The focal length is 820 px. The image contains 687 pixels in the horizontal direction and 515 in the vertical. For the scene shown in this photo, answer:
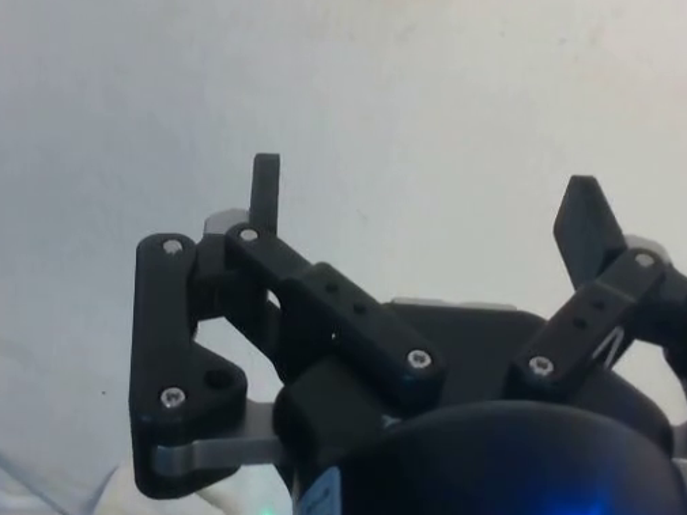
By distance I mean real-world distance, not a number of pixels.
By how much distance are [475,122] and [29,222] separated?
0.30 m

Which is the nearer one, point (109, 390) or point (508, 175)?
point (508, 175)

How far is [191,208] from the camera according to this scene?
539mm

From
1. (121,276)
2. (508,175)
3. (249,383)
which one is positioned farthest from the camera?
(249,383)

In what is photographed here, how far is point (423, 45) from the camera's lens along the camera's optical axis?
1.511 ft

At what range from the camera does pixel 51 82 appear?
0.48 m

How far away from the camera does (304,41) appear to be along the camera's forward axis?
18.11 inches

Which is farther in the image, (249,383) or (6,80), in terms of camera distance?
(249,383)

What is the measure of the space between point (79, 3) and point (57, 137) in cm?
9.1

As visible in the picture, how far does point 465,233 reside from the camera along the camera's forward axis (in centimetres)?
54.8

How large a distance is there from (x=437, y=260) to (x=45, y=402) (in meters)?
0.35

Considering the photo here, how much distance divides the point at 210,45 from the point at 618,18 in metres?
0.22

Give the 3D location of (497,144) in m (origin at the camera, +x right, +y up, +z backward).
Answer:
(0.091, 0.067, -0.502)

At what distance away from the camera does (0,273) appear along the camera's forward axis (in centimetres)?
58.2

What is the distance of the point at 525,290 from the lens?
1.906 feet

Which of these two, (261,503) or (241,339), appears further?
(261,503)

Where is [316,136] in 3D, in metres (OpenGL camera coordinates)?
(-0.016, 0.073, -0.500)

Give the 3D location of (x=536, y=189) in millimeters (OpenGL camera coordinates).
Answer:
(120, 42, -524)

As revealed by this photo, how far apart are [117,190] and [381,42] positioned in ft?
0.64

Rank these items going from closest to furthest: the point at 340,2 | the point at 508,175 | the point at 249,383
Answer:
the point at 340,2 → the point at 508,175 → the point at 249,383

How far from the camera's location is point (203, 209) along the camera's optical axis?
540 mm

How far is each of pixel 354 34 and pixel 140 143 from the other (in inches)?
5.81

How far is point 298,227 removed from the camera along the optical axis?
0.55 m
